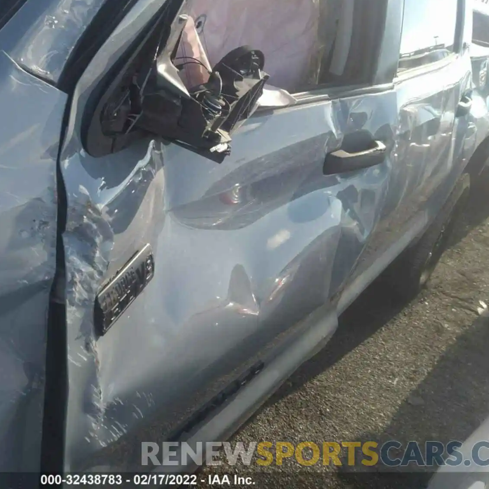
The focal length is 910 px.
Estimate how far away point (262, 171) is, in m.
1.94
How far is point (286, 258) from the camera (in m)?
2.03
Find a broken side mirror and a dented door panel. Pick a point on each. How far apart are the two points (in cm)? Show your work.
Broken side mirror: pixel (176, 104), depth ~ 160.4 cm
Dented door panel: pixel (207, 263), depth ~ 180.2 cm
Gap across the image ~ 30.7 cm
Depth gap = 180.2 - 160.4 = 19.8 cm
Straight-line distance = sqrt(gap across the image**2 + depth gap**2) = sqrt(30.7**2 + 19.8**2) = 36.5 cm
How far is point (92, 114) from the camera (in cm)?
156.8
